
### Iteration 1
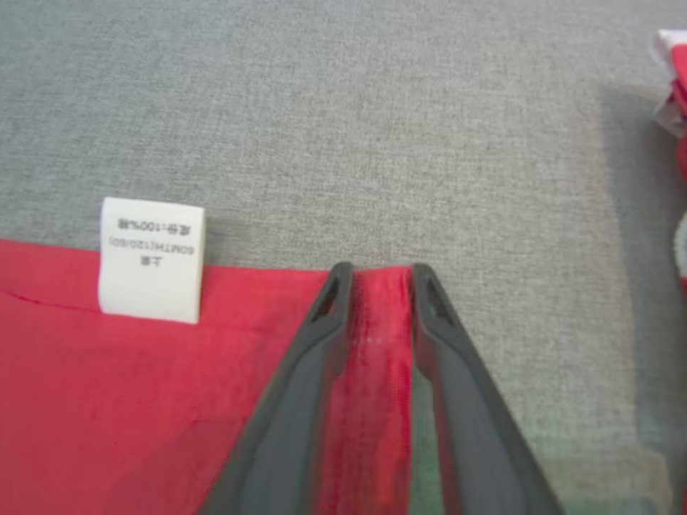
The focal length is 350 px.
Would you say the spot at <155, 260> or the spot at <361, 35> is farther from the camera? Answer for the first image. spot at <361, 35>

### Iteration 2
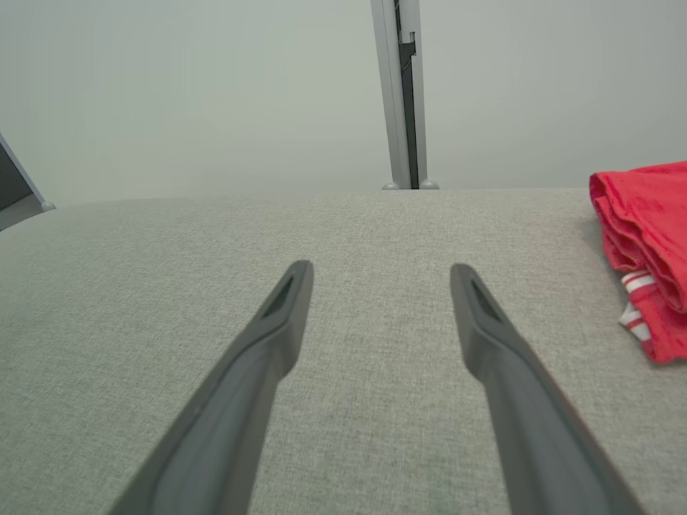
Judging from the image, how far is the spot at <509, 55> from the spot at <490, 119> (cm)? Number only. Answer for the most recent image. 10.3
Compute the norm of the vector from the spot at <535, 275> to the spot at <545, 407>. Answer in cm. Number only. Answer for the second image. 19.4

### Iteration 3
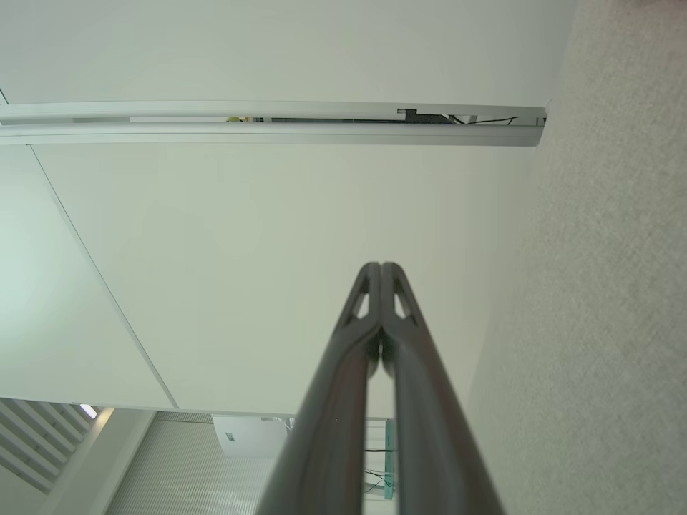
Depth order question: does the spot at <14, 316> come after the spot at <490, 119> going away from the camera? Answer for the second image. Nope
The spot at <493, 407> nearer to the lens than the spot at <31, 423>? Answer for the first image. Yep
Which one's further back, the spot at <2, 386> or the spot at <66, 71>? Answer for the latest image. spot at <2, 386>
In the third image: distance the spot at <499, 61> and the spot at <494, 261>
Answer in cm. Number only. 42.1
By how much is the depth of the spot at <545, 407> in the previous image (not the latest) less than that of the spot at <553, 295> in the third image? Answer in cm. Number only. 21.3
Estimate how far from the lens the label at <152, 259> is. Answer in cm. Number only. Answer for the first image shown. 9.6
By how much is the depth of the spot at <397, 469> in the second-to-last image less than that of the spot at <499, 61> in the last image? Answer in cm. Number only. 39.8
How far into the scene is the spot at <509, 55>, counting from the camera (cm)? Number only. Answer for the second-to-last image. 53.0
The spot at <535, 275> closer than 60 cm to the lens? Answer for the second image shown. Yep
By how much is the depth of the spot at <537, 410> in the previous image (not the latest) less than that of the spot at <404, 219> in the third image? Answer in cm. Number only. 69.1
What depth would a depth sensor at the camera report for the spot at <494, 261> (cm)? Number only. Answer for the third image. 78.4
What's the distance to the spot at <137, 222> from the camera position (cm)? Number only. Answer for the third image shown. 84.3
